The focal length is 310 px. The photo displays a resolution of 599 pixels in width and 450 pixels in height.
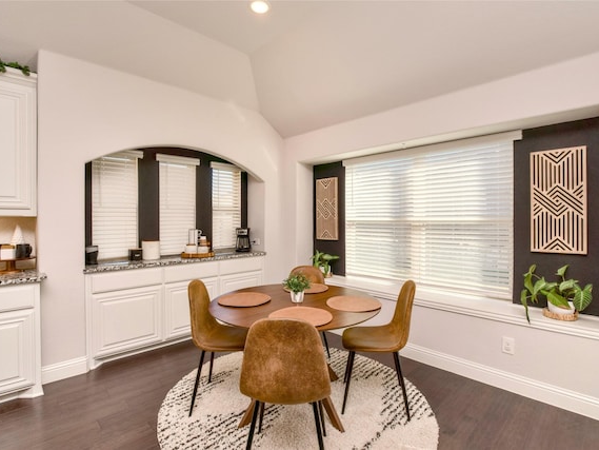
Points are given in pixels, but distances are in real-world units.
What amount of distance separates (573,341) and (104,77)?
456cm

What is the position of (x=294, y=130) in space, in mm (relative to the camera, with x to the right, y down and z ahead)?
(-70, -1296, 4287)

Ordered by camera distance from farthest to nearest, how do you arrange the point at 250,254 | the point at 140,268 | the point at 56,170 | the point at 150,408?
1. the point at 250,254
2. the point at 140,268
3. the point at 56,170
4. the point at 150,408

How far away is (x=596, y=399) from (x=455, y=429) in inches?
42.7

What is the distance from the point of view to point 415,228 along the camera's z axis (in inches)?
141

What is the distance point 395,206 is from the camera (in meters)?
3.74

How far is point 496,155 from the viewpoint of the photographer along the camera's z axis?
9.68ft

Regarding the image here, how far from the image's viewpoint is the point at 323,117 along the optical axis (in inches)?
150

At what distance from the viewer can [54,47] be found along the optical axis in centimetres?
273

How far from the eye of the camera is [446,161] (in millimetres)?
3281

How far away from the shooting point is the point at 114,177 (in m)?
3.60

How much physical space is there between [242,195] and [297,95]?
173 cm

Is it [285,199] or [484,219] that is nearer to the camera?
[484,219]

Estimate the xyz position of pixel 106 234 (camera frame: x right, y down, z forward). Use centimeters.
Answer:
(-217, 10, 358)

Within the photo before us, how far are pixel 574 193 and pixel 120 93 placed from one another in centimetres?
415

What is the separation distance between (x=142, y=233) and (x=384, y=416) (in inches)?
127

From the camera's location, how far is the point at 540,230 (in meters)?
2.64

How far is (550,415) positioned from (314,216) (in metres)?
3.26

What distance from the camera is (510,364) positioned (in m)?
2.57

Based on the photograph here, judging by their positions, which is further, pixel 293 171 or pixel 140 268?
pixel 293 171

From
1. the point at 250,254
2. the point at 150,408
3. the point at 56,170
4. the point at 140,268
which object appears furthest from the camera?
the point at 250,254

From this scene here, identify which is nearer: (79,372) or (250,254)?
(79,372)

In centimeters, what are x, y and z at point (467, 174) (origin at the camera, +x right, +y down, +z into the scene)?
(170, -51, 314)
